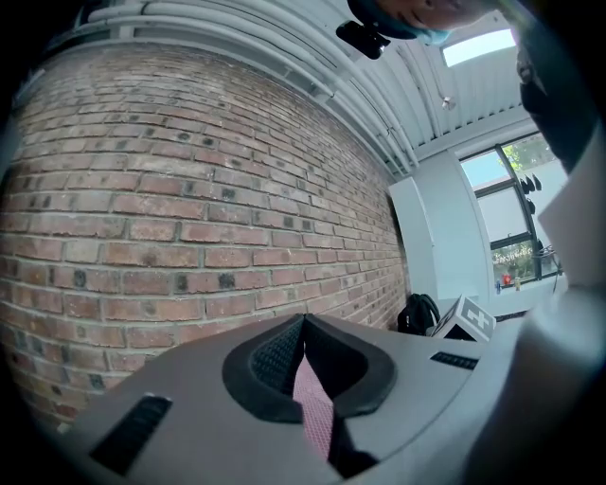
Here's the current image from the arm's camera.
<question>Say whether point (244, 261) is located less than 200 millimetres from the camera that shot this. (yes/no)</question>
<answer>No.</answer>
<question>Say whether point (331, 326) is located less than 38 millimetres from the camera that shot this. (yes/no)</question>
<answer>No.</answer>
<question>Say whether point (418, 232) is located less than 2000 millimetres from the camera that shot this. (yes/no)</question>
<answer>Yes.</answer>
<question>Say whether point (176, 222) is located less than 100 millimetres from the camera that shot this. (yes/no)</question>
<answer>No.</answer>
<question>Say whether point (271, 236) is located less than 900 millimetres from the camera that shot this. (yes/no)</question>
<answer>Yes.</answer>
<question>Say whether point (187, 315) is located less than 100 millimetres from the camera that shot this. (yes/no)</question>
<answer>No.</answer>
